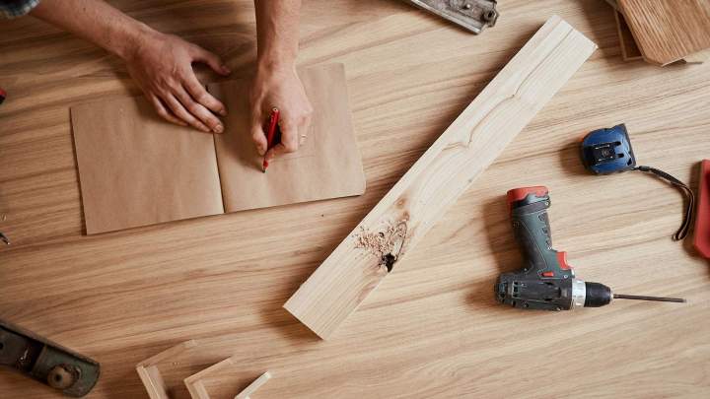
i need the depth for the drill bit
(Unit: inches)
Answer: I'd say 39.4 inches.
How far into the scene is the brown paper sheet at (209, 163), counting from the camera? (Unit: inches)
Answer: Its depth is about 40.0 inches.
Compute the depth of the wood offcut at (441, 172) in camera coordinates. (Unit: inches)
Answer: Its depth is about 39.5 inches.
How much distance separates the camera from the red pencil? (Unit: inches)
Answer: Roughly 38.6 inches.
From this vantage point, how far off is pixel (382, 206)? (Unit: inches)
Answer: About 39.2 inches from the camera.
In three-dimensional space, how far apart are the wood offcut at (441, 172) and the red pencil at (270, 134)? (Unit: inches)
Answer: approx 9.4 inches
Find the distance between the drill bit at (649, 299) and the brown paper sheet at (209, 163). (Unit: inches)
Answer: approx 24.9 inches
